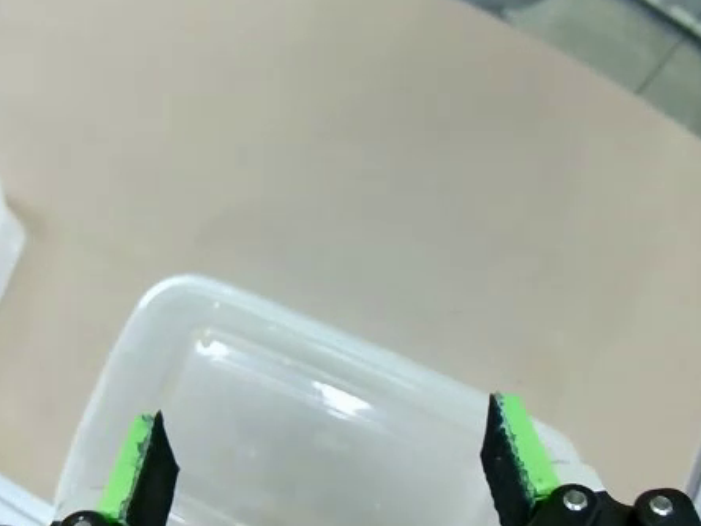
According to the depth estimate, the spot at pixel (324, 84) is 49.9cm from the camera.
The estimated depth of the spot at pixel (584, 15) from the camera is 162.1cm.
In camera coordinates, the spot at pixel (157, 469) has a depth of 12.1cm.
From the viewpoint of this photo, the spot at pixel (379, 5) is 52.5cm away.
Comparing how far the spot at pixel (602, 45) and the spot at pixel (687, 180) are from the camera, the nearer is the spot at pixel (687, 180).
